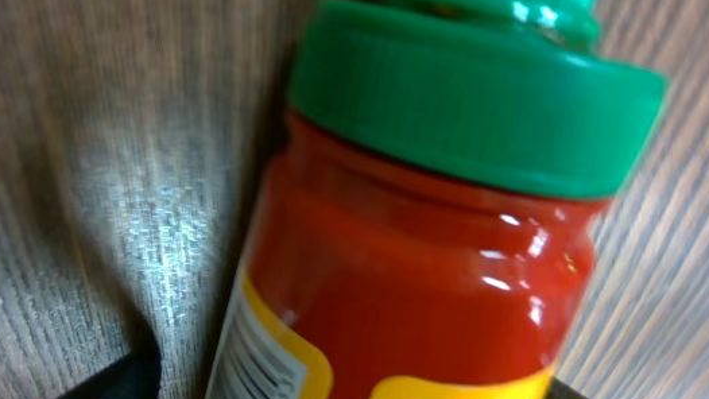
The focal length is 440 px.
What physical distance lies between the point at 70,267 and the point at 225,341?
0.103 ft

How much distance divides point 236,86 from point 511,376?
0.196ft

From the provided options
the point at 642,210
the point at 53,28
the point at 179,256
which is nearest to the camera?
the point at 53,28

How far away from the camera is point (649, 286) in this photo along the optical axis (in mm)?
136

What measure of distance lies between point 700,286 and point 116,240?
0.168 meters

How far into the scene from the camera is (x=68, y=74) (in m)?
0.060

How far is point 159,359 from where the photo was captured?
3.60 inches

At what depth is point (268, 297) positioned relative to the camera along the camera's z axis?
0.066 metres

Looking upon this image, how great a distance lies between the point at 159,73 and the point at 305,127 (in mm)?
24

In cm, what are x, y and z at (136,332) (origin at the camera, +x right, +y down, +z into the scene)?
(-4.6, 2.8, 8.8)

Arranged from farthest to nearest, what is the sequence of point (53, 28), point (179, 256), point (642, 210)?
point (642, 210) > point (179, 256) > point (53, 28)

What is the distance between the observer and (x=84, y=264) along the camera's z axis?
0.076m

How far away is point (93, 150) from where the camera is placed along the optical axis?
0.217 ft

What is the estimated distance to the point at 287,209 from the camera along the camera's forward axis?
0.063 m

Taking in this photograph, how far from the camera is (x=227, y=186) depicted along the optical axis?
7.6 cm

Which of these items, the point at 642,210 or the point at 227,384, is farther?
the point at 642,210

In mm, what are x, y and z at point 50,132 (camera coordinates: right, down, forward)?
(-46, -10, 63)

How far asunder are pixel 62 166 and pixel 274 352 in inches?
1.75

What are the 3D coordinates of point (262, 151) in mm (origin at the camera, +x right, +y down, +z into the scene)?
(-16, -8, 75)

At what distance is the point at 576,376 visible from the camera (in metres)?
0.155

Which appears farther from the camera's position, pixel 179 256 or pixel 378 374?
pixel 179 256

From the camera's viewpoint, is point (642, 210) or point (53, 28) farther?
point (642, 210)

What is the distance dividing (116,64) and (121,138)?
0.012 m
